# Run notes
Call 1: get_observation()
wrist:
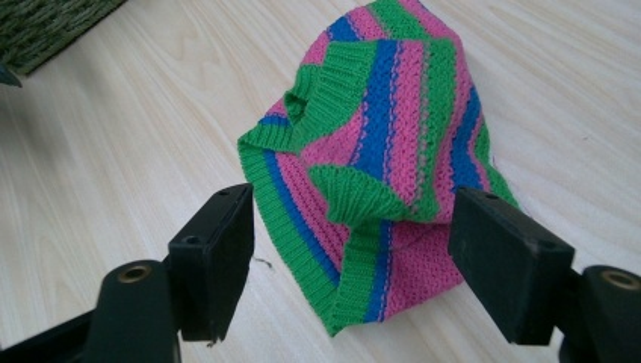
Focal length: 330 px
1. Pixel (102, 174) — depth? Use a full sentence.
Pixel (102, 174) lies at roughly 25.6 cm from the camera.
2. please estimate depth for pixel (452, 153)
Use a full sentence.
The camera sees pixel (452, 153) at a depth of 16.8 cm.
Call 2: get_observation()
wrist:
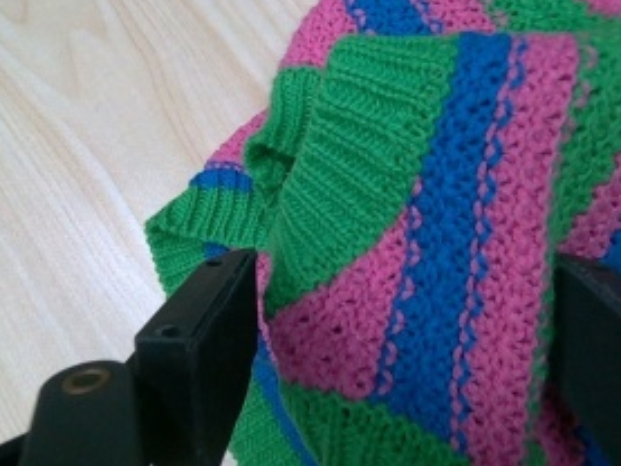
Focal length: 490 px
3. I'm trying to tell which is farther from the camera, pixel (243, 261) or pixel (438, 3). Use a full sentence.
Between pixel (243, 261) and pixel (438, 3), the one lying at greater depth is pixel (438, 3).
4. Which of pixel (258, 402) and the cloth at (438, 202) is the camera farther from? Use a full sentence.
Between pixel (258, 402) and the cloth at (438, 202), the one lying at greater depth is pixel (258, 402).
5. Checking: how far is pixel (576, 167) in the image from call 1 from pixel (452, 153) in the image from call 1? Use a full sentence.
The vector from pixel (576, 167) in the image from call 1 to pixel (452, 153) in the image from call 1 has a length of 7.2 cm.
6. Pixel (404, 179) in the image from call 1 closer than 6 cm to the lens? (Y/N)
N
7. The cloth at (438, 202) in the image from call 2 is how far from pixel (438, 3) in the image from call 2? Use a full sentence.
The real-world distance between pixel (438, 3) in the image from call 2 and the cloth at (438, 202) in the image from call 2 is approximately 6.9 cm.
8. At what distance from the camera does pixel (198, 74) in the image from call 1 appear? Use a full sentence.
Pixel (198, 74) in the image from call 1 appears at a camera distance of 26.1 cm.
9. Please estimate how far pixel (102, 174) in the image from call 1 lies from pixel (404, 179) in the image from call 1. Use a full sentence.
The estimated distance from pixel (404, 179) in the image from call 1 to pixel (102, 174) in the image from call 1 is 23.4 cm.
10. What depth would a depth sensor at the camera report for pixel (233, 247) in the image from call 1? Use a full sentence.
Pixel (233, 247) in the image from call 1 is at a depth of 8.0 cm.
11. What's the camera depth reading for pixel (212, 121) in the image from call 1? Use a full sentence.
The camera sees pixel (212, 121) in the image from call 1 at a depth of 24.4 cm.
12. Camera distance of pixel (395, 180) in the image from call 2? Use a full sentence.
Pixel (395, 180) in the image from call 2 has a depth from the camera of 8.6 cm.
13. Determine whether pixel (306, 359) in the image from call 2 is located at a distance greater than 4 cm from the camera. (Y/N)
Y
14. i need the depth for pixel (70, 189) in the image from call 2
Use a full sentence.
Measured from the camera, pixel (70, 189) in the image from call 2 is 17.8 cm away.
